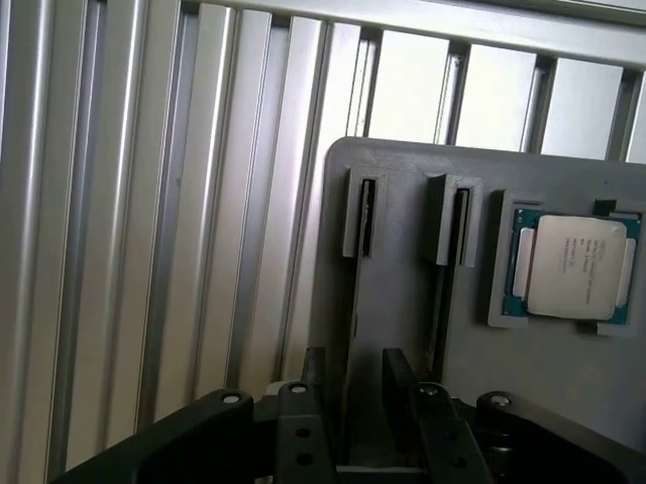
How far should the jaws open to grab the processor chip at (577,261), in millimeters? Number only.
38
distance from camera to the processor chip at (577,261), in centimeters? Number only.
16.2
